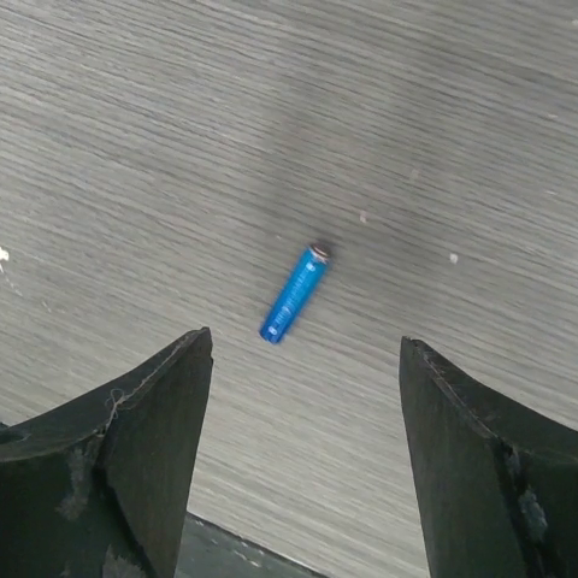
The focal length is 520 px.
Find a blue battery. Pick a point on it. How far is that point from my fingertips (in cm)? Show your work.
Where the fingertips would meet: pixel (302, 349), depth ~ 14.9 cm
Blue battery: pixel (294, 293), depth ~ 19.4 cm
Forward = object depth - fingertip depth = 19.4 - 14.9 = 4.5 cm
Right of the fingertips ~ -0.4 cm
Down from the fingertips ~ -1.6 cm
Straight-line distance = sqrt(forward**2 + right**2 + down**2) = sqrt(4.5**2 + (-0.4)**2 + (-1.6)**2) = 4.8 cm
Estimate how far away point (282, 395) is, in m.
0.22
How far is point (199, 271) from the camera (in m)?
0.21
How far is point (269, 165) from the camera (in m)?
0.19
